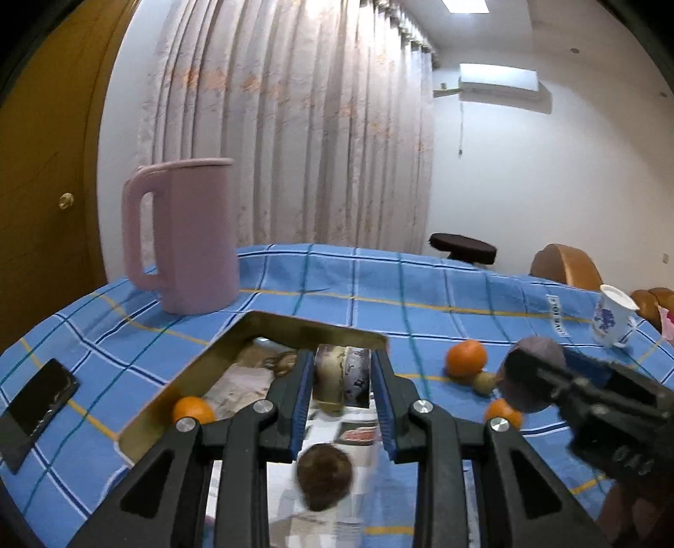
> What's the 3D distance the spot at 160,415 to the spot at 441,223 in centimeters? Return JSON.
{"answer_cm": 273.1}
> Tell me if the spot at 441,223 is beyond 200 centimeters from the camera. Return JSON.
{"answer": true}
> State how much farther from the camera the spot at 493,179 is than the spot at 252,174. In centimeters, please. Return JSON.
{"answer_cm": 109.4}
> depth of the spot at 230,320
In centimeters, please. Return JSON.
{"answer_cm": 32.3}
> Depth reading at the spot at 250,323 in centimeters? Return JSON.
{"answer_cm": 26.0}
